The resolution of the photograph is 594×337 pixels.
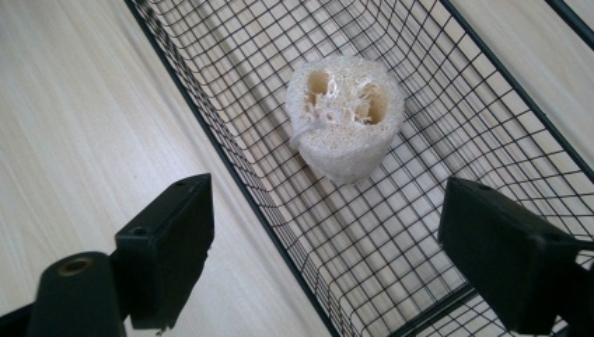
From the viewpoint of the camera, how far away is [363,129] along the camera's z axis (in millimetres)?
149

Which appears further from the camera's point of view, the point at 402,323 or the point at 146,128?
the point at 146,128

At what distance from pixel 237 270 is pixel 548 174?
236mm

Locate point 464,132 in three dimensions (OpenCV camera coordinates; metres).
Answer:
(0.125, -0.026, 0.226)

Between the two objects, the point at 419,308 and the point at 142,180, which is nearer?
the point at 419,308

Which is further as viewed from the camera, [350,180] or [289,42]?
[289,42]

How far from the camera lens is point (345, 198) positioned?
0.227 meters

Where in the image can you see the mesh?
[345,120]

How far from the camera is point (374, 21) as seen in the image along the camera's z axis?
242 millimetres

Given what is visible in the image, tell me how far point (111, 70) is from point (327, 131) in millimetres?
217

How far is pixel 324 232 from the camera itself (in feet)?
0.736

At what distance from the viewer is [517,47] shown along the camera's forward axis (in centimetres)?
23.0

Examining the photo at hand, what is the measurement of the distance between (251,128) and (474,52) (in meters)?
0.182

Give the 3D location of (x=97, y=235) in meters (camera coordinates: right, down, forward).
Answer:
(-0.159, 0.053, 0.242)

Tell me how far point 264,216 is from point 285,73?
0.453 feet

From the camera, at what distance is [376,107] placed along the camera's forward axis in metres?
0.158

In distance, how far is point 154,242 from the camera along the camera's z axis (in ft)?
0.206

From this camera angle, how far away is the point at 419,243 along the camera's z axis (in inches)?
8.62
